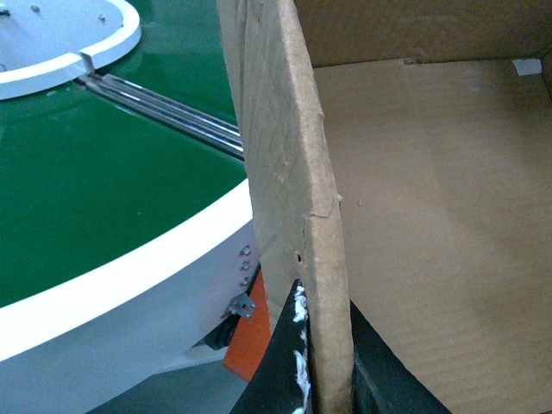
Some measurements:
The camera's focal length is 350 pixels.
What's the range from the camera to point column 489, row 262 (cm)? about 27.2 centimetres
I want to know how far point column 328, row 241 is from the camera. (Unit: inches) about 2.7 inches
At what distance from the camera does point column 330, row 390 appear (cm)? about 6.8 centimetres
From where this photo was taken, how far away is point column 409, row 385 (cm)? about 6.2 centimetres
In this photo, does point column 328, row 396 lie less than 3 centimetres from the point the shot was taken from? no
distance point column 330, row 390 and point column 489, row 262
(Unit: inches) about 10.0 inches
